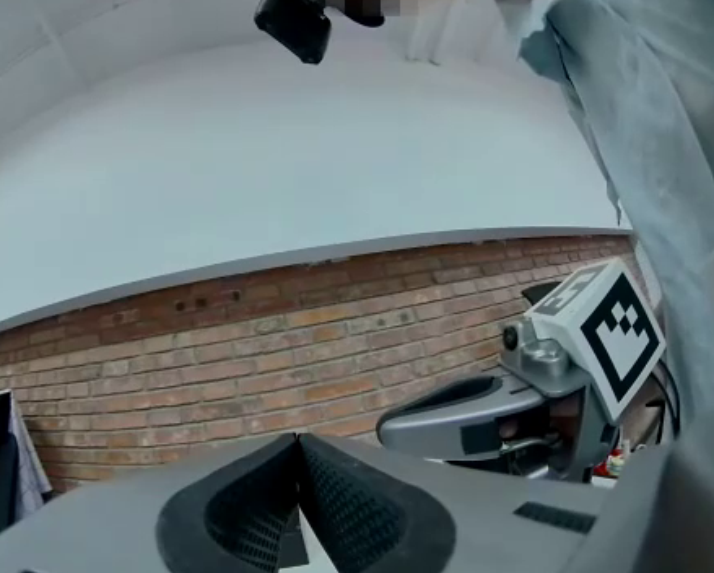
Query: quick q: the surface at (342, 139) under 70 inches from the cam?
a: No
b: Yes
Result: b
Query: Estimate how far from the lens the surface at (137, 354) is.
a: 45.1 inches
b: 11.2 inches
c: 22.4 inches
Result: c
Query: does the surface at (124, 308) sit closer to the lens than the surface at (182, 106) does
a: No
b: Yes
Result: b
Query: Is the camera closer to the surface at (433, 430) than to the surface at (370, 381)?
a: Yes
b: No
Result: a
Query: Work out how far the surface at (256, 104) is from the camera's viewpoint.
a: 34.3 inches
b: 18.9 inches
c: 10.4 inches
Result: a
Query: How far is the surface at (433, 430) from the surface at (256, 104)?
a: 30.6 inches
b: 74.5 inches
c: 47.7 inches
Result: c
